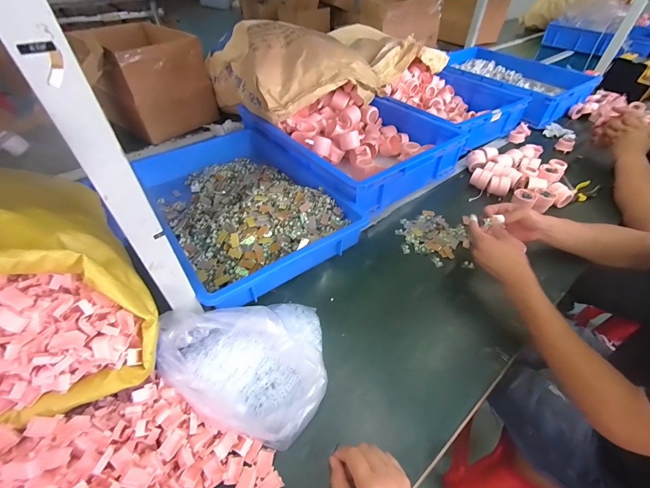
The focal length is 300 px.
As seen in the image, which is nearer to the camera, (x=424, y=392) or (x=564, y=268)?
(x=424, y=392)

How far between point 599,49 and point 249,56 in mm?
1564

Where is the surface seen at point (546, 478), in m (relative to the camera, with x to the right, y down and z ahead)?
(0.464, 0.491, 0.602)

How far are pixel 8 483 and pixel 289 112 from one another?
843mm

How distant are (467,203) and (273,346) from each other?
636 millimetres

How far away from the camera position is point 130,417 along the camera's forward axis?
0.406 metres

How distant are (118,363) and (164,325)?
0.280 ft

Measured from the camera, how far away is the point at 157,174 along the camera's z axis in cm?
86.9

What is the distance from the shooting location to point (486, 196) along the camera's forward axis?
84.1 centimetres

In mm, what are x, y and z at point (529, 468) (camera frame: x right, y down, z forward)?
(458, 503, 645)

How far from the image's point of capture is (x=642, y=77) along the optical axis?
126.7cm

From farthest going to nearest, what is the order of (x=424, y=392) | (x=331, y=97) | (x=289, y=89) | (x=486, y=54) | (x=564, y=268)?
(x=486, y=54)
(x=331, y=97)
(x=289, y=89)
(x=564, y=268)
(x=424, y=392)

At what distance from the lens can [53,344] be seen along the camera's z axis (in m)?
0.377

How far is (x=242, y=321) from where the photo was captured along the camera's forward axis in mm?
460

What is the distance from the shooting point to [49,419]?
37.4 cm

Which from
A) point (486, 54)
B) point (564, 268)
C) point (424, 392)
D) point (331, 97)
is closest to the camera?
point (424, 392)

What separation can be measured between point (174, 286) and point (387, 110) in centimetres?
85.4

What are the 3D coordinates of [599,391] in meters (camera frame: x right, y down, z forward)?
(0.412, 0.221, 0.432)

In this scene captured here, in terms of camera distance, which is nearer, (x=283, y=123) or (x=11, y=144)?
(x=283, y=123)

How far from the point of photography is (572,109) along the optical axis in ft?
3.898

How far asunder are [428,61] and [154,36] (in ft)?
3.119

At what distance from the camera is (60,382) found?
37.4cm

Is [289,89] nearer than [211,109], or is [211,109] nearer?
[289,89]
